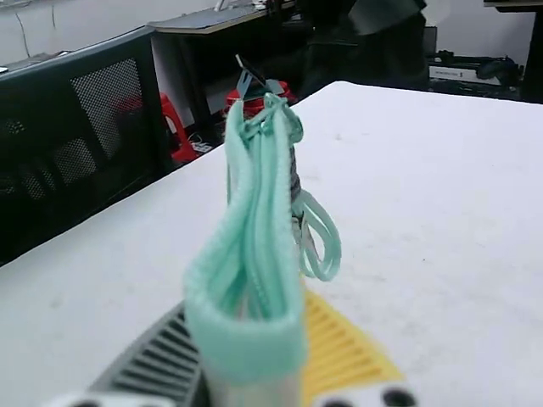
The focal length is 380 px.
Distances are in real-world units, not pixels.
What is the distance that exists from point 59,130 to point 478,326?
0.607m

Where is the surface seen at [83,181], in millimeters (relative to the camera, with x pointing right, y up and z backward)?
(-327, 39, -663)

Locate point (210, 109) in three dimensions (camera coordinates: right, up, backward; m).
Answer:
(-0.377, 0.575, -2.322)

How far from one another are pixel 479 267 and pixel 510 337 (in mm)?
76

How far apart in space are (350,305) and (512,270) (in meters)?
0.150

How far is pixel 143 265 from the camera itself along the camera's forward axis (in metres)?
0.397

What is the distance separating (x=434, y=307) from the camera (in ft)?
1.065

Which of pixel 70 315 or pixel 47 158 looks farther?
pixel 47 158

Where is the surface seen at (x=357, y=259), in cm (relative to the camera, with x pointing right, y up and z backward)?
(8.5, -5.5, -38.5)

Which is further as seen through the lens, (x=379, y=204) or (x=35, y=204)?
(x=35, y=204)

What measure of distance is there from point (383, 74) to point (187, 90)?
1300 millimetres

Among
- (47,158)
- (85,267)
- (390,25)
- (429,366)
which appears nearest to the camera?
(429,366)

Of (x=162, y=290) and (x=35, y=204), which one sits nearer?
(x=162, y=290)

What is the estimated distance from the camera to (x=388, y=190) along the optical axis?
1.548 feet

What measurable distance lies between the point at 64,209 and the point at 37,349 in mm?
373

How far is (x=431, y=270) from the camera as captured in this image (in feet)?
1.171

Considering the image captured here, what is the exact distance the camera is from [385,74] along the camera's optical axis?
4.396 feet

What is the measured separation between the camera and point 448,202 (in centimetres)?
43.9

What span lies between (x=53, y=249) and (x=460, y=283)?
0.440 meters

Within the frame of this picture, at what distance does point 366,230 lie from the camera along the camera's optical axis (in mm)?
418

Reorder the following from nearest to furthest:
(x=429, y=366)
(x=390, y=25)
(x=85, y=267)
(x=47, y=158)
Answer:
1. (x=429, y=366)
2. (x=85, y=267)
3. (x=47, y=158)
4. (x=390, y=25)

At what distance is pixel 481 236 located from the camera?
38.8 cm

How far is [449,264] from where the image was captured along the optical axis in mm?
361
